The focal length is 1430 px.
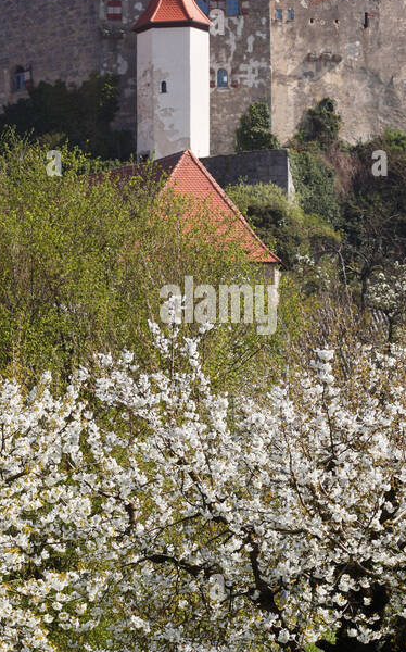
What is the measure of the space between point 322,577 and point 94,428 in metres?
3.34

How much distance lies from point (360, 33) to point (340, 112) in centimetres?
510

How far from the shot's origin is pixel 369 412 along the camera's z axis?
15.9 meters

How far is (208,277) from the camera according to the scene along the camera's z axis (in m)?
32.5

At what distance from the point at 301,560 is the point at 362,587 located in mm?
837

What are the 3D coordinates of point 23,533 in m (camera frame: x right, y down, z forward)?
(-2.15, 2.47, 17.02)

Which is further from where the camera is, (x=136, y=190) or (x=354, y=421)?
(x=136, y=190)

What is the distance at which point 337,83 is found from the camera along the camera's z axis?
251 ft

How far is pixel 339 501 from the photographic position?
50.6ft

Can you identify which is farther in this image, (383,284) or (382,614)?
(383,284)

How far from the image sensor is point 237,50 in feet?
241

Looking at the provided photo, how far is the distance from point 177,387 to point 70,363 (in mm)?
9283

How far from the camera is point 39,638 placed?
16.7 m

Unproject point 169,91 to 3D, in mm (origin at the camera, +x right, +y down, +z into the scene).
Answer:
(-1587, -11227, 68776)

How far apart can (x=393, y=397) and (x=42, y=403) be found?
14.1ft

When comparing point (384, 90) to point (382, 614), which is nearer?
point (382, 614)

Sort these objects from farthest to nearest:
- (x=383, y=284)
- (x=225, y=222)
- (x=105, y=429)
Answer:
(x=383, y=284), (x=225, y=222), (x=105, y=429)

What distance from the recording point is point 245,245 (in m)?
44.7

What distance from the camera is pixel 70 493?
17135 mm

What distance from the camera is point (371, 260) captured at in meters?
59.6

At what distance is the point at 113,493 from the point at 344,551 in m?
2.99

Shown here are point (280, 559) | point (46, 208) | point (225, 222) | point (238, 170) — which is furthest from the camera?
point (238, 170)

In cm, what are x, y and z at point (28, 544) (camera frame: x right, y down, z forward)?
(-210, 264, 1717)
